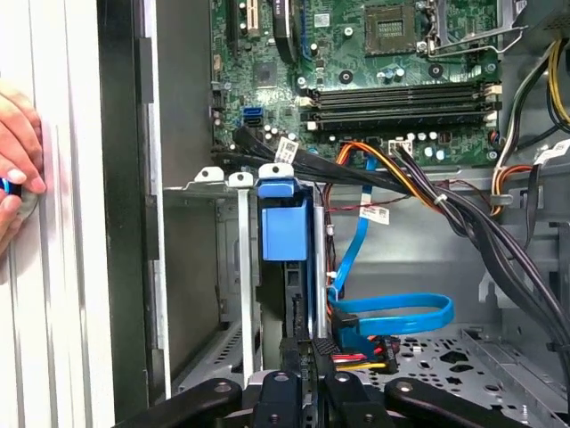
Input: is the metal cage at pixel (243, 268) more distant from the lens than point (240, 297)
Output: No.
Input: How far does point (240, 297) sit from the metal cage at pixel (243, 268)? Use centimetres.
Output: 16.6
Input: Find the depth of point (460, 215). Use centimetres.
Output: 24.2
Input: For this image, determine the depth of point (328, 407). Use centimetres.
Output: 10.9
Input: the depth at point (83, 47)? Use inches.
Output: 14.1
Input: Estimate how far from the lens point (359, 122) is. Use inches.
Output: 11.1
